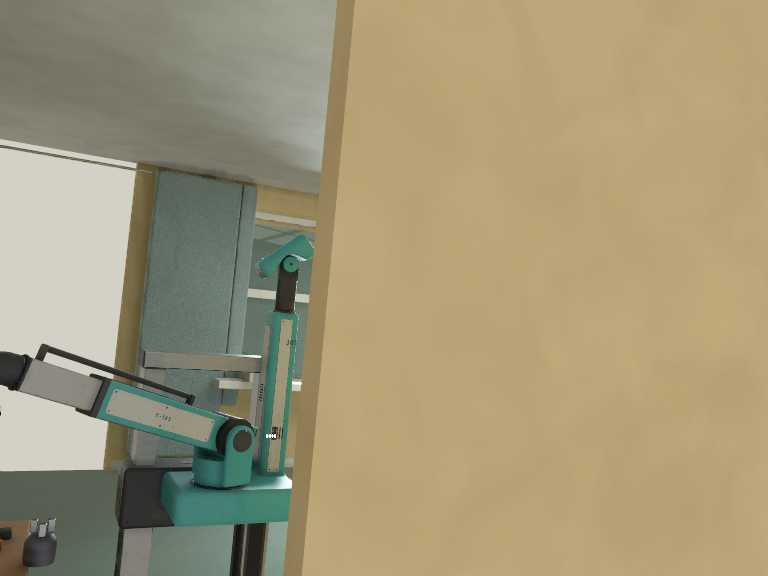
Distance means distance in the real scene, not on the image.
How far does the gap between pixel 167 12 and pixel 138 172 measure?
3.253 metres

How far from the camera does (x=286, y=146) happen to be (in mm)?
4837

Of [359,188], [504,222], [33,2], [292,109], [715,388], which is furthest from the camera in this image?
[292,109]

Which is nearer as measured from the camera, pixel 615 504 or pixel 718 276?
pixel 615 504

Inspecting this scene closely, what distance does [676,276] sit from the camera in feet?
6.777

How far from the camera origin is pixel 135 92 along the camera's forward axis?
3908 mm

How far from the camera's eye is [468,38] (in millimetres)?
1724

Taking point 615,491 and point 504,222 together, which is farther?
point 615,491

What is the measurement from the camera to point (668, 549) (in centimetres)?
203.4

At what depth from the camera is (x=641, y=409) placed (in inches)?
78.34

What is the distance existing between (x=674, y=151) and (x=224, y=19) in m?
1.904

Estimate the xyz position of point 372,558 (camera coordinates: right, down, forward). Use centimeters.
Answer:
(-2.7, 64.5, 158.1)

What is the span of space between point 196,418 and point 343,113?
86.5 cm

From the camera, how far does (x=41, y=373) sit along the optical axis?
1468 millimetres

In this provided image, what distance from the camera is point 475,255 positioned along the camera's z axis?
1.725 metres

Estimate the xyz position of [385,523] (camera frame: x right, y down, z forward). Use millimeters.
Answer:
(4, 568, 1597)

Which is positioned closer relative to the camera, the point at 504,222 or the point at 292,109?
the point at 504,222

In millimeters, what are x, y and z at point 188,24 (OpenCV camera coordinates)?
(-859, -1158, 2913)

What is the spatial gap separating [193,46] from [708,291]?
2.487m

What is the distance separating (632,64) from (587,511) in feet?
4.341

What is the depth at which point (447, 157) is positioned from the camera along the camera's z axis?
1.690 meters

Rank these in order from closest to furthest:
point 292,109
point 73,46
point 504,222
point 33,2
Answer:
point 504,222 → point 33,2 → point 73,46 → point 292,109

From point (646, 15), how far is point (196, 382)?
4833mm
